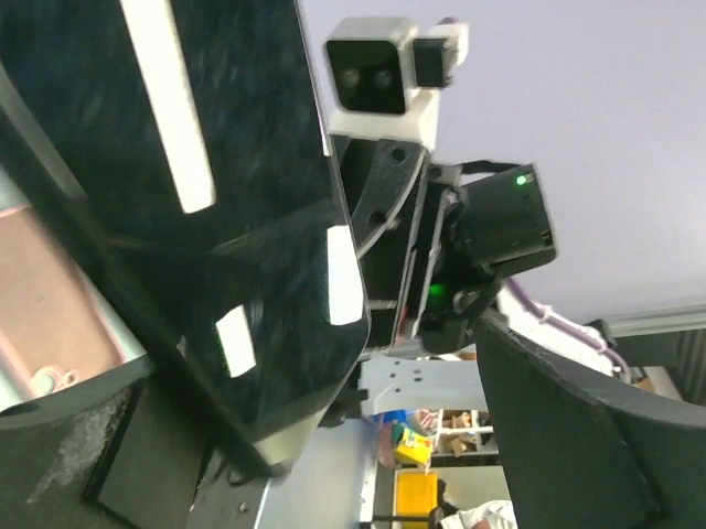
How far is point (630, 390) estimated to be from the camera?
7.8 centimetres

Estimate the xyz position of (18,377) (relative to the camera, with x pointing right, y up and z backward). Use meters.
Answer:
(-0.224, -0.073, -0.282)

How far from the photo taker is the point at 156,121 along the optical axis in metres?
0.076

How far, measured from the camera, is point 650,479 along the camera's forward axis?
61mm

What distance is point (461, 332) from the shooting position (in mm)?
311

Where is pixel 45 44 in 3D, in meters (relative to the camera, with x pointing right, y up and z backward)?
(-0.047, 0.034, -0.064)

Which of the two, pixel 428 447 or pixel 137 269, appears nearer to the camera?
pixel 137 269

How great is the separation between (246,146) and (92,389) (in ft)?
0.188

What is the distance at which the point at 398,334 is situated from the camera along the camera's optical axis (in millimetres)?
208

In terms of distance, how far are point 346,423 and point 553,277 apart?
19.68 inches

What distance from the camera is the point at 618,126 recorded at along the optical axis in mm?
622

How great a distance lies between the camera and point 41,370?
0.296m

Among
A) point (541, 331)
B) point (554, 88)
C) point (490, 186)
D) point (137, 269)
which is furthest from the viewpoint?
point (554, 88)

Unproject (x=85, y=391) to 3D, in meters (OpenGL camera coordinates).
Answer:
(-0.051, -0.023, -0.080)

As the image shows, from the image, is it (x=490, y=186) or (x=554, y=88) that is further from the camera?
(x=554, y=88)

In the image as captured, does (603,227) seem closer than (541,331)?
No

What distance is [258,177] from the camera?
3.75 inches

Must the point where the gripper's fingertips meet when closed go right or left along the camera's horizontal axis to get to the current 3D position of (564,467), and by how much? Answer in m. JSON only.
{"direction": "right", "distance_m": 0.043}

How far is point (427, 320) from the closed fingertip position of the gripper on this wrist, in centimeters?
16.7

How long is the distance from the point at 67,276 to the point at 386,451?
33.94 inches

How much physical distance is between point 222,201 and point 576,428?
0.269 feet

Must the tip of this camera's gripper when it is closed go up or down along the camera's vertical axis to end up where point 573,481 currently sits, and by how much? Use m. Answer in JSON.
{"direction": "down", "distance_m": 0.023}

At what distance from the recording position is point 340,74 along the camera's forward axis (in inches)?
8.33

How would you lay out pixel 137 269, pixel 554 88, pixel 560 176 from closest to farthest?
pixel 137 269 → pixel 554 88 → pixel 560 176

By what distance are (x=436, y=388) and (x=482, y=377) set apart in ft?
1.220

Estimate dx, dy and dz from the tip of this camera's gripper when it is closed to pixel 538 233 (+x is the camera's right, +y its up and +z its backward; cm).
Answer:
(10.8, 3.8, -10.1)

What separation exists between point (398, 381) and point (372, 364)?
37 mm
